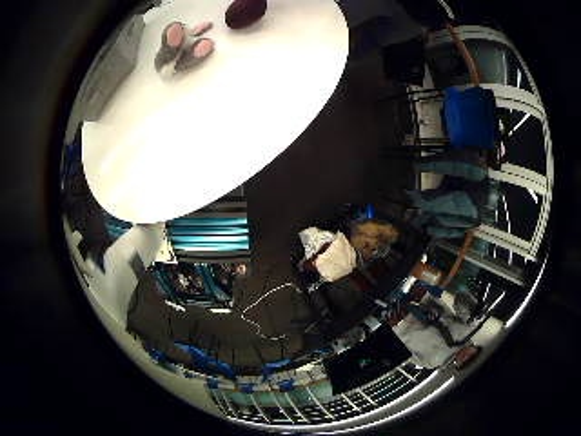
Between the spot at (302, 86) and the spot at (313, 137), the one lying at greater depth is the spot at (313, 137).
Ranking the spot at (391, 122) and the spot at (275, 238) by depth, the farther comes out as the spot at (391, 122).
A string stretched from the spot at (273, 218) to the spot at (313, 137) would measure 0.741m.
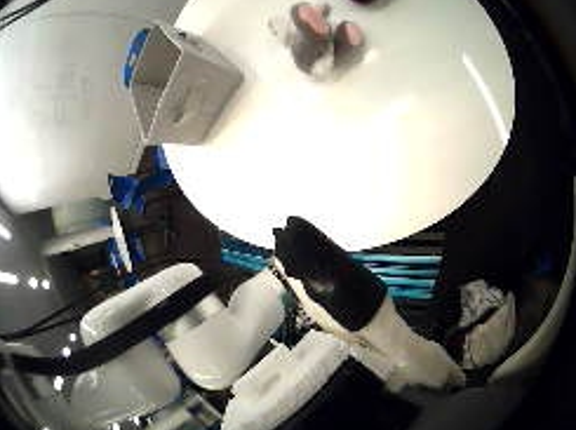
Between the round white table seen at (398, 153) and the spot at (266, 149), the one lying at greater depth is the spot at (266, 149).
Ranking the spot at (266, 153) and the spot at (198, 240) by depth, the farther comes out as the spot at (198, 240).
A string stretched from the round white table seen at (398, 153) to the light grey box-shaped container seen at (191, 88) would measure 0.381m.
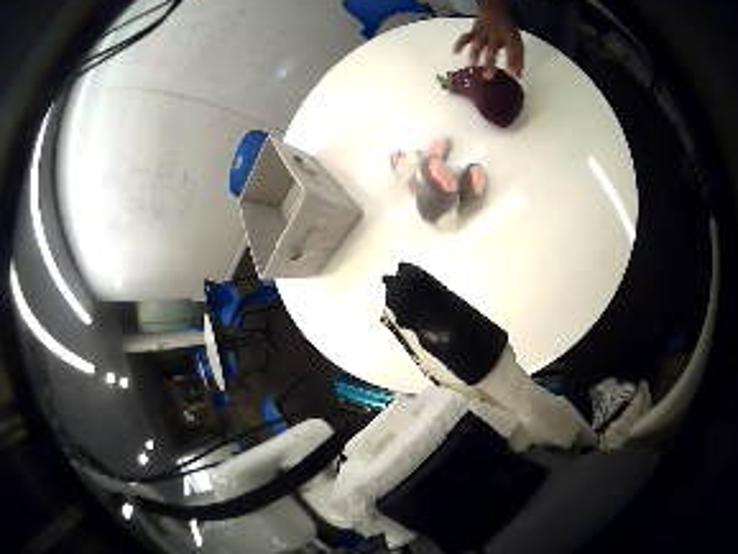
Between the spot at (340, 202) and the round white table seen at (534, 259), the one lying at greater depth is the spot at (340, 202).
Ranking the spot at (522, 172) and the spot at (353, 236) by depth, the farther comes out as the spot at (353, 236).
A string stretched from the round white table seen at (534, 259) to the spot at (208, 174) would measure 2.500m.
